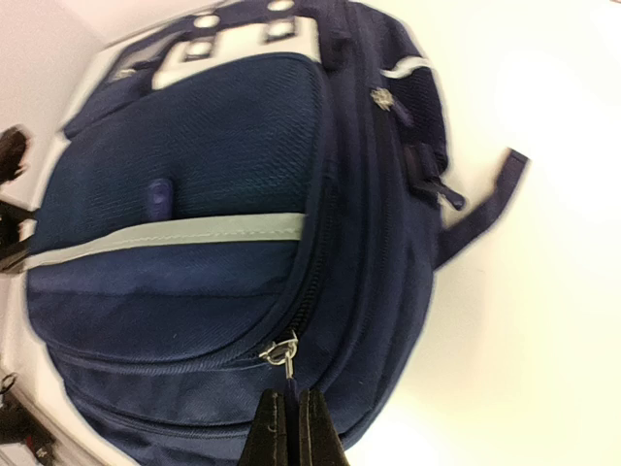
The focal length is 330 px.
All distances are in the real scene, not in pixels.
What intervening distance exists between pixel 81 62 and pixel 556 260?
0.910 meters

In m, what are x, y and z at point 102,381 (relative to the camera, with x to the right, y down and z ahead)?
(-0.121, 0.088, 0.162)

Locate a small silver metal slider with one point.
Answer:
[280,352]

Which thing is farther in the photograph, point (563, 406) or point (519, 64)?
point (519, 64)

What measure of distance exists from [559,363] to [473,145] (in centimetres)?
20.5

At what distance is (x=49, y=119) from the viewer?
54.1 centimetres

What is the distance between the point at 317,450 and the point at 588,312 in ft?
0.888

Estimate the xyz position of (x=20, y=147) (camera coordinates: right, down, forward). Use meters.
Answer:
(-0.287, -0.088, 0.247)

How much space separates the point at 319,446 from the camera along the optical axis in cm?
6.6

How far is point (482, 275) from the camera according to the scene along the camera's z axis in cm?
24.2

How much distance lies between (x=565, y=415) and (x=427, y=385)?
0.418 ft

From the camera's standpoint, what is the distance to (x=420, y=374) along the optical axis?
0.783ft

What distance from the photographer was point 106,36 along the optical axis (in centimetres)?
59.6

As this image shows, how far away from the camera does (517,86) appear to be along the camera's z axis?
0.270 m

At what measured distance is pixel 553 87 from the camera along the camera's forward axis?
25.6cm

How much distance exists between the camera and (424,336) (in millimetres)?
246

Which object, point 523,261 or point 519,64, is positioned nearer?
point 523,261

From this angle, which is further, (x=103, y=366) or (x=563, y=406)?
(x=563, y=406)
